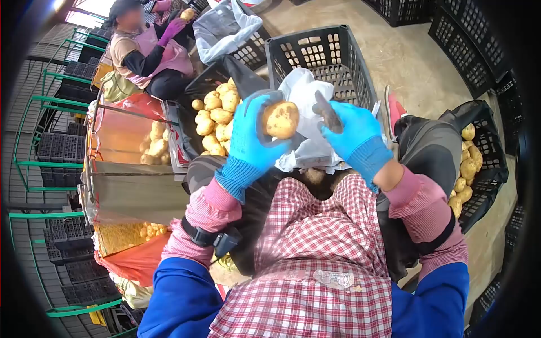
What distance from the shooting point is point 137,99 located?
2.401 ft

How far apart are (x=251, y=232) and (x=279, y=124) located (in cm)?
27.5

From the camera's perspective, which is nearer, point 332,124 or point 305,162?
point 332,124

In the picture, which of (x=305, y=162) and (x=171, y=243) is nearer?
(x=171, y=243)

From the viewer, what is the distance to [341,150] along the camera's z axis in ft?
0.77

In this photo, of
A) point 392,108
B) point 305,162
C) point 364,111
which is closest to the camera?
point 364,111

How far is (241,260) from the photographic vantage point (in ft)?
1.31

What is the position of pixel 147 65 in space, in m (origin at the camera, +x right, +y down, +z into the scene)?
(-0.631, -0.540, 0.651)

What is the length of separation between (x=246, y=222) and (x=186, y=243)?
166 millimetres

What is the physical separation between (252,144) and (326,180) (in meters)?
0.56

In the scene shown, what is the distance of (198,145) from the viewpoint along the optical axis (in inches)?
28.75

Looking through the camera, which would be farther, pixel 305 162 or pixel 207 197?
pixel 305 162

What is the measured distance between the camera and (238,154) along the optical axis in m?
0.25

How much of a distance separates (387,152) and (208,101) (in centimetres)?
76.6

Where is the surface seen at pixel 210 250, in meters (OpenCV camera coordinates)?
(-0.108, 0.167, 0.301)

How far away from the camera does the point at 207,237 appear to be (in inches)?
11.15

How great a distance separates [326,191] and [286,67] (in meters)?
0.58

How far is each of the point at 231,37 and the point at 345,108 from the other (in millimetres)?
662

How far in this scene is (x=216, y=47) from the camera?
0.63 m

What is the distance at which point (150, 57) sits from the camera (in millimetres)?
635

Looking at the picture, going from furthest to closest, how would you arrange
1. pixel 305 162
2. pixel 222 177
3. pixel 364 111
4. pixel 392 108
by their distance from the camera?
pixel 392 108 > pixel 305 162 > pixel 222 177 > pixel 364 111

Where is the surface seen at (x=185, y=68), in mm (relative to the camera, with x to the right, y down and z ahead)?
(-480, -588, 843)

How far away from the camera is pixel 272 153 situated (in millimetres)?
269
